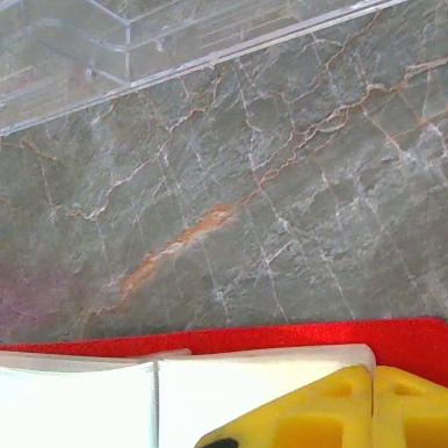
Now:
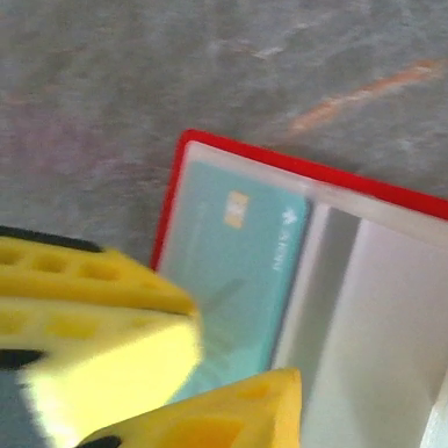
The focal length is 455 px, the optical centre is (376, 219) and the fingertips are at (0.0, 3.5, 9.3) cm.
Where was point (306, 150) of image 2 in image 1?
[140, 310]
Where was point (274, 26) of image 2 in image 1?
[97, 186]
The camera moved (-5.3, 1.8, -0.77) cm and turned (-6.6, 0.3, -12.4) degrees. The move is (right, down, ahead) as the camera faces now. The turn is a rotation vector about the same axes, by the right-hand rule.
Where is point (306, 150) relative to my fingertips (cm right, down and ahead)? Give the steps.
Same point in image 1: (140, 310)
Lens distortion: small
Corrected for the turn = (140, 310) rotated by (6.6, -0.3, 12.4) degrees = (131, 205)
Disparity in x = 131 - 306 = -175 px
Pixels from centre = 131 - 376 = -245 px
Depth = (focal length * move right - pixels from centre * move ahead) / disparity = (455 * (-5.3) - (-245) * (-0.77)) / (-175) = (-2411.5 - 188.65) / (-175) = -2600.15 / (-175) = 14.9 cm
Right of the camera = (x - centre x) * depth / focal length = (306 - 376) * 14.9 / 455 = -2.3 cm
Down from the camera = (y - centre y) * depth / focal length = (150 - 219) * 14.9 / 455 = -2.3 cm
From the fingertips = (right, down, depth) - fingertips = (-2.3, -2.3, 14.9) - (0.0, 3.5, 9.3) = (-2.3, -5.8, 5.6) cm
Would closing now pinch that exact spot? no
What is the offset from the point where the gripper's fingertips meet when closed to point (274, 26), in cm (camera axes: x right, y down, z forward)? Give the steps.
Same point in image 1: (97, 186)
Lens distortion: small
Corrected for the turn = (97, 186) rotated by (6.6, -0.3, 12.4) degrees = (107, 71)
Disparity in x = 107 - 274 = -167 px
Pixels from centre = 107 - 376 = -269 px
Depth = (focal length * move right - pixels from centre * move ahead) / disparity = (455 * (-5.3) - (-269) * (-0.77)) / (-167) = (-2411.5 - 207.13) / (-167) = -2618.63 / (-167) = 15.7 cm
Right of the camera = (x - centre x) * depth / focal length = (274 - 376) * 15.7 / 455 = -3.5 cm
Down from the camera = (y - centre y) * depth / focal length = (26 - 219) * 15.7 / 455 = -6.7 cm
From the fingertips = (right, down, depth) - fingertips = (-3.5, -6.7, 15.7) - (0.0, 3.5, 9.3) = (-3.5, -10.2, 6.4) cm
Would closing now pinch that exact spot? no
